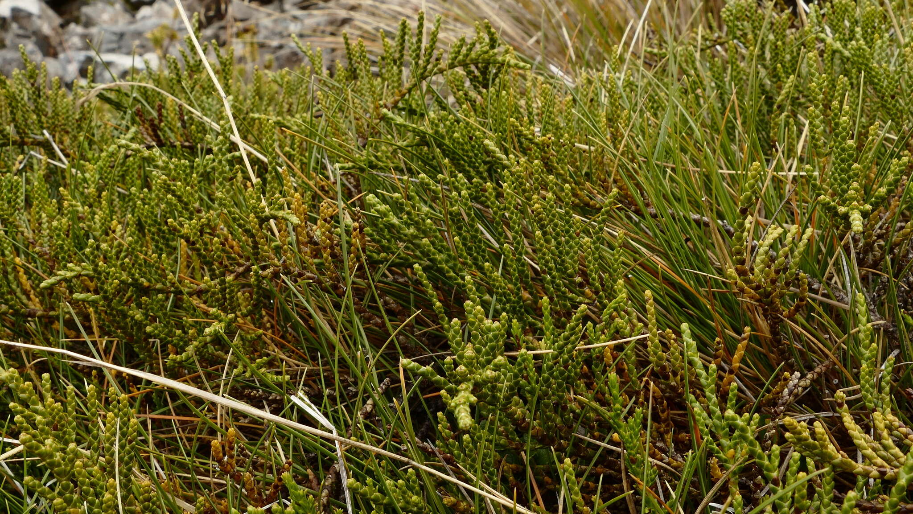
Q1. What depth does the camera see the bleached grass stalk @ (176, 100) at?
A) 44.9 in
B) 89.9 in
C) 180.0 in
D) 22.5 in
A1. D) 22.5 in

Q2. From the spot at pixel (651, 415), how far is the bleached grass stalk @ (176, 100)?
A) 6.4 in
B) 12.4 in
A2. B) 12.4 in

Q3. Tell me the distance from the camera to the spot at pixel (651, 415).
A) 38.3 in
B) 4.4 in
C) 18.7 in
D) 9.1 in
A3. C) 18.7 in

Q4. Camera distance of the spot at pixel (447, 258)?
A) 2.8 in
B) 10.2 in
C) 5.3 in
D) 19.3 in
A4. D) 19.3 in

Q5. How far does the spot at pixel (106, 271) lie from the point of view of this shot?
A) 19.8 in
B) 9.4 in
C) 41.9 in
D) 88.5 in
A5. A) 19.8 in

